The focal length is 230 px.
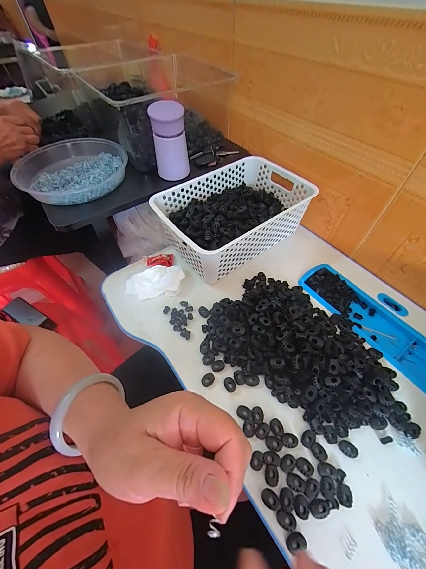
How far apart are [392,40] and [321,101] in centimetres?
11.4

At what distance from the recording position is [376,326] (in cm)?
44.5

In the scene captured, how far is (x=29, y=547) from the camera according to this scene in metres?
0.165

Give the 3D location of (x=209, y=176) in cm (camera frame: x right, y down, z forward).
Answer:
(-0.8, -24.9, 53.4)

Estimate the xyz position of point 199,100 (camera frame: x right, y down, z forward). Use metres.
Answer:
(-0.040, -0.555, 0.700)

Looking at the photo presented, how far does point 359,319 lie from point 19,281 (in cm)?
107.0

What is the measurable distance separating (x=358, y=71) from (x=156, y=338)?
21.78 inches

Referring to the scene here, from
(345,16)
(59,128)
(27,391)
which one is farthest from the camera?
(59,128)

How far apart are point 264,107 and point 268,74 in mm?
57

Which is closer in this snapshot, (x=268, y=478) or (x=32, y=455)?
(x=32, y=455)

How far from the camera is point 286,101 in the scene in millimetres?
473

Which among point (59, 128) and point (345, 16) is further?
point (59, 128)

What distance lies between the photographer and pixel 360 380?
1.164 feet

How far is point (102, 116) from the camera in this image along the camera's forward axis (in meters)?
0.687

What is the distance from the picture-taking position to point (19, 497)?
0.577ft

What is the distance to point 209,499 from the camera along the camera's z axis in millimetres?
119

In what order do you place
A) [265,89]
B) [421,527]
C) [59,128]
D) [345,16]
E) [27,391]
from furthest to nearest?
[59,128] > [265,89] > [345,16] > [421,527] > [27,391]

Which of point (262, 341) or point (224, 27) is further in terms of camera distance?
point (224, 27)

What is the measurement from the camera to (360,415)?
1.098 feet

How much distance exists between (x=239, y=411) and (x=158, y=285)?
26.7 cm

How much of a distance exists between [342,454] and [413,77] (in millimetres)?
523

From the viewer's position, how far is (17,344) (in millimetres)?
263

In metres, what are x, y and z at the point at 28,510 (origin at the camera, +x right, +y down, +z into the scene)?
(-0.141, 0.172, 0.177)
